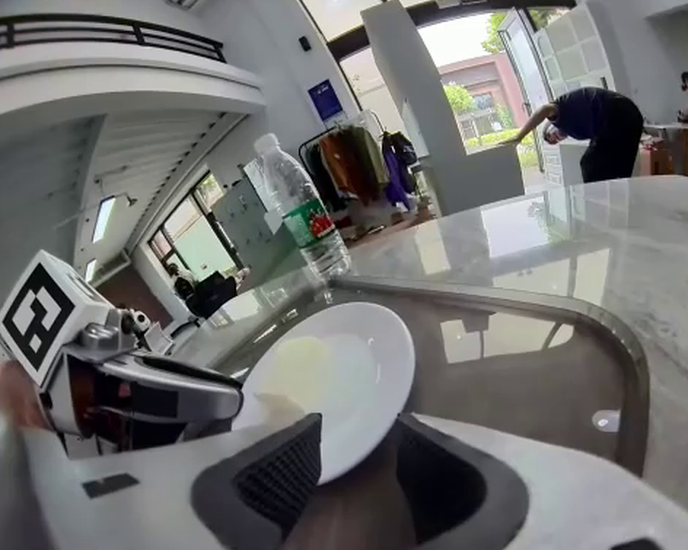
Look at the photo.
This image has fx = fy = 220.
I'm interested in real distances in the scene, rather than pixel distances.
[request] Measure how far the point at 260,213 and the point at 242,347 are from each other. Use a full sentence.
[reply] The estimated distance from the point at 242,347 to the point at 260,213 is 10.0 ft.
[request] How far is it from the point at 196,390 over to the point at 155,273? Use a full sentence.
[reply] The direct distance between the point at 196,390 and the point at 155,273 works out to 20.7 ft.
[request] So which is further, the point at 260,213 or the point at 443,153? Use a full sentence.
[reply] Of the point at 260,213 and the point at 443,153, the one farther from the camera is the point at 260,213.
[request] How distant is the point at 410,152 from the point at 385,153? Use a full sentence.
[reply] The point at 385,153 and the point at 410,152 are 0.9 ft apart.
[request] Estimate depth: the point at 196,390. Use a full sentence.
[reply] Measured from the camera, the point at 196,390 is 0.4 ft away.
